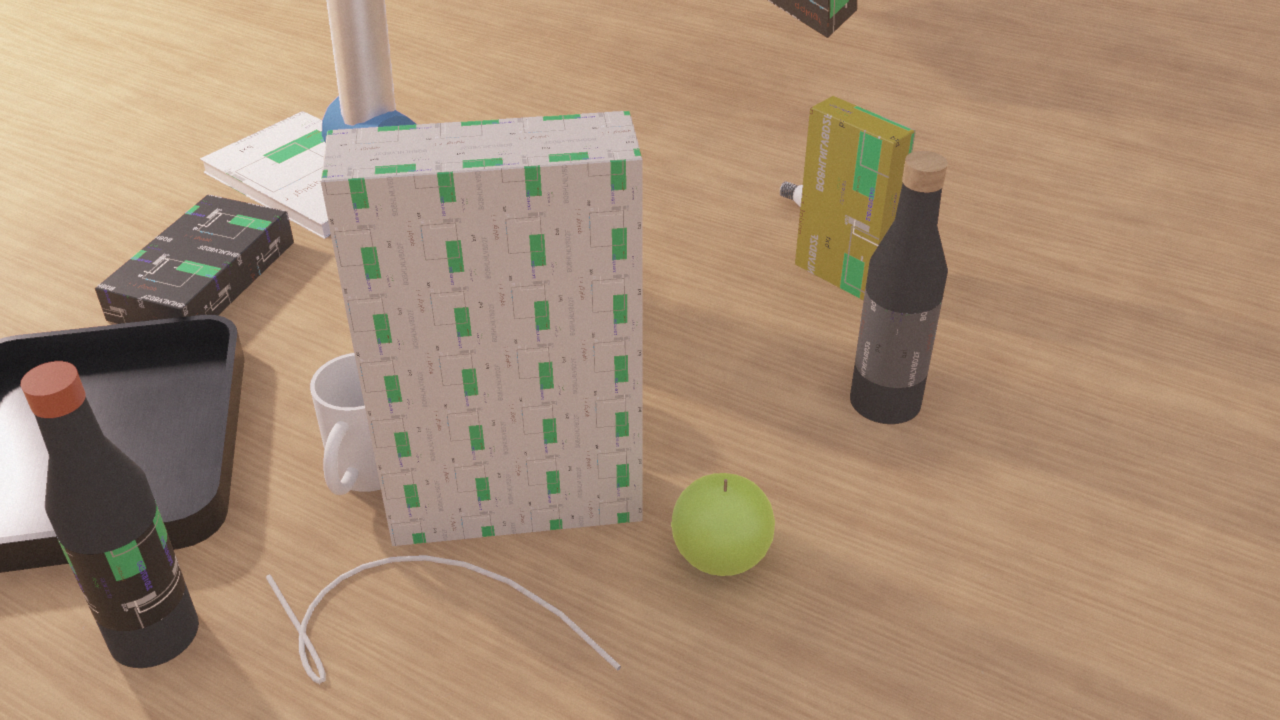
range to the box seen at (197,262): 1110 millimeters.
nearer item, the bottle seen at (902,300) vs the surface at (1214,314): The bottle seen at (902,300).
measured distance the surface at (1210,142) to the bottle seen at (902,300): 654 millimeters.
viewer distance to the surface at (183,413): 1003 millimeters.
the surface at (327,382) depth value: 930 millimeters.
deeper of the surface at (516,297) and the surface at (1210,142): The surface at (1210,142).
